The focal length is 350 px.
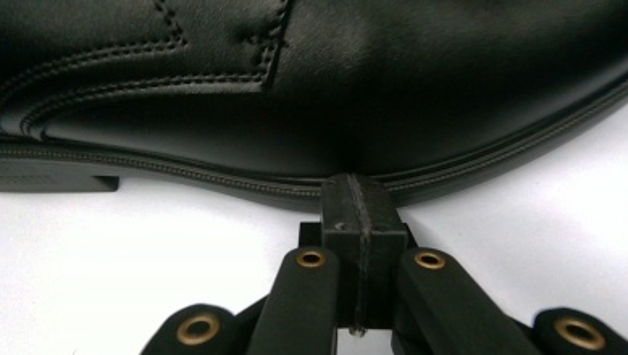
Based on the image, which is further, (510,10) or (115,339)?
(115,339)

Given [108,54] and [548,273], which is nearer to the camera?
[108,54]

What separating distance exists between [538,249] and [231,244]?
0.126 m

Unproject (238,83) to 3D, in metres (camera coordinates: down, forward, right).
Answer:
(-0.025, 0.094, -0.020)

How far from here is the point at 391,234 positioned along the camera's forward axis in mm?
76

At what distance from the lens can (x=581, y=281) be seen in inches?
4.93

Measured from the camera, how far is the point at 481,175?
0.114 m

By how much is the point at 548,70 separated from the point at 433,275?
0.290 feet

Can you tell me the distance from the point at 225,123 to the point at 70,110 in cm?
5.2

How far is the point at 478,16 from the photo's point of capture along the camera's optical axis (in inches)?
4.17

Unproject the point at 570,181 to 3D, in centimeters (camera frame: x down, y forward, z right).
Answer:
(0.2, 14.2, 10.4)

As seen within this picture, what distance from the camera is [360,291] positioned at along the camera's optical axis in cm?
8.1

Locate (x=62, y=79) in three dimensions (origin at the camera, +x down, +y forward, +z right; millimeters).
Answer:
(-29, 101, -73)

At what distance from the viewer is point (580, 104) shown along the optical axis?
10.5 centimetres

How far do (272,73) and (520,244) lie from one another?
0.368ft

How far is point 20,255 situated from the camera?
17.3cm

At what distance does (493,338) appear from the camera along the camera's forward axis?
5.1cm

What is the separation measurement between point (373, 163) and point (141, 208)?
0.125 m

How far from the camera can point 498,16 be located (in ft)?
0.349

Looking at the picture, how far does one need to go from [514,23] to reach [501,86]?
0.019 m

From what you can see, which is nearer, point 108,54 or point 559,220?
point 108,54
